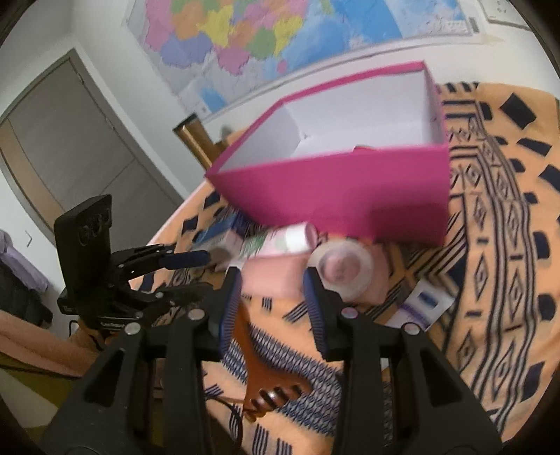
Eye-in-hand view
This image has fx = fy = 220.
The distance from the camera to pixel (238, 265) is 0.238 m.
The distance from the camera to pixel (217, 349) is 0.063 m.
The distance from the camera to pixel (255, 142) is 0.356 m.
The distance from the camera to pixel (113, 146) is 1.103 m.
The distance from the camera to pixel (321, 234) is 0.245 m.
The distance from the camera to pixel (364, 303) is 0.160 m.
